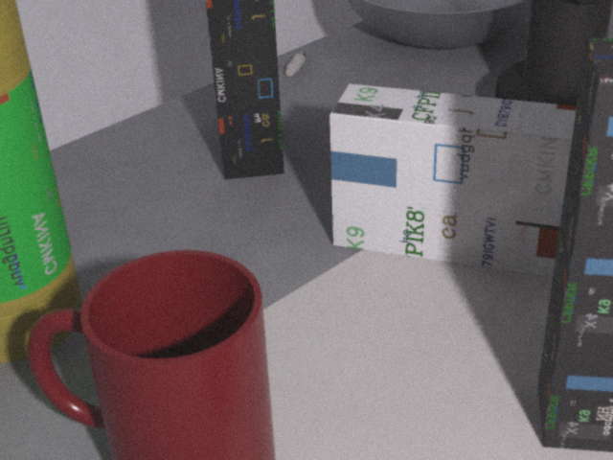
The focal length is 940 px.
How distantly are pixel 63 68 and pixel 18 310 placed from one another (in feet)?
1.226

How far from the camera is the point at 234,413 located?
38.1 centimetres

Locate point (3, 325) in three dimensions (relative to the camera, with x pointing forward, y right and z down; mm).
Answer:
(491, -159, 50)

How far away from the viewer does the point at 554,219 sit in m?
0.524

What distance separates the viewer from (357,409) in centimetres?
46.5

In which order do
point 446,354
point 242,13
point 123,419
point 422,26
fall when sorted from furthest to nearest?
point 422,26 → point 242,13 → point 446,354 → point 123,419

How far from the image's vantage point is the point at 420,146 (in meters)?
0.523

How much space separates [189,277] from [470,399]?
0.157 m

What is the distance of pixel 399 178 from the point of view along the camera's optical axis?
0.539m

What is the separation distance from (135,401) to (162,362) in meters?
0.025

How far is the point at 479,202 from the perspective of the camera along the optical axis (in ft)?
1.747

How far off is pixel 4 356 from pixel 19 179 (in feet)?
0.344

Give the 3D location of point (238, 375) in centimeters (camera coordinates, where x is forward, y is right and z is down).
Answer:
(37.3, -2.7, 5.8)

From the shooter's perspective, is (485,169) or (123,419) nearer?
(123,419)

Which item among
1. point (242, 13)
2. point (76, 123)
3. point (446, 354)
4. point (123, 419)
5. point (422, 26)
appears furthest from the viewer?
point (76, 123)

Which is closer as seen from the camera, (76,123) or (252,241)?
(252,241)

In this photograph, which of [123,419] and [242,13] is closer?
[123,419]

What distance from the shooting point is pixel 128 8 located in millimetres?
833

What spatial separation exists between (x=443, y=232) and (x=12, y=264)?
9.53 inches

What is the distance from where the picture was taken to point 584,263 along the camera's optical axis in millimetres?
378

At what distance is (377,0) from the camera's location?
0.877 meters

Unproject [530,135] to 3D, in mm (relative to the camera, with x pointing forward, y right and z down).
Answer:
(501, 119, -50)

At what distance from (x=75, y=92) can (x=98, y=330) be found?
18.78 inches
